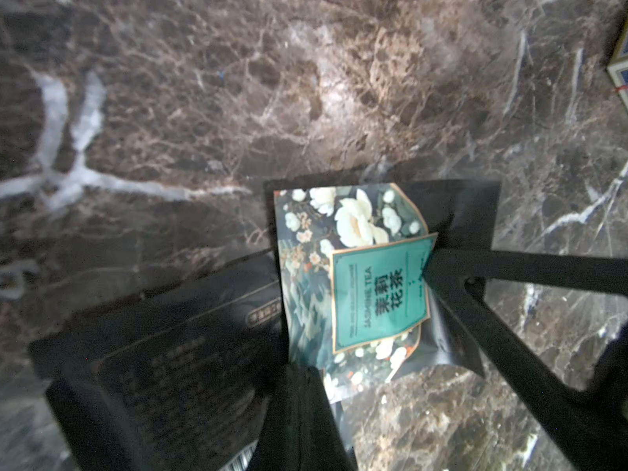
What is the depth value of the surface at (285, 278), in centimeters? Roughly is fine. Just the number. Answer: 9
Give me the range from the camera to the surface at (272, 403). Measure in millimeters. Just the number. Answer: 75
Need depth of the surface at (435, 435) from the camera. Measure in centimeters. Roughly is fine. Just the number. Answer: 13
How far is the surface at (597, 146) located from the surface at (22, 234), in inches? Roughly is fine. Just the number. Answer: 11
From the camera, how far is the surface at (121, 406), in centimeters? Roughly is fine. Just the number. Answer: 7
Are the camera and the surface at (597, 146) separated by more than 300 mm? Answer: No
